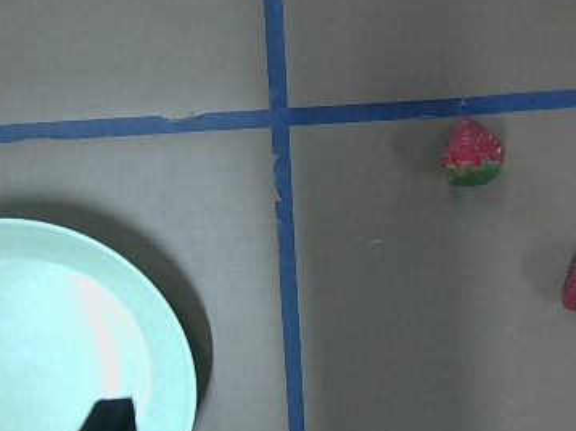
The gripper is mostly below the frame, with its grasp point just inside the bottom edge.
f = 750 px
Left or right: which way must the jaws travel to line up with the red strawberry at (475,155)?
Right, as far as I can tell.
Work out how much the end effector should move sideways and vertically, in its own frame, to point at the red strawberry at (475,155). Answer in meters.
The gripper should go 0.069 meters to the right and 0.031 meters up.
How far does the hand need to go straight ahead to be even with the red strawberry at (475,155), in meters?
0.238 meters.
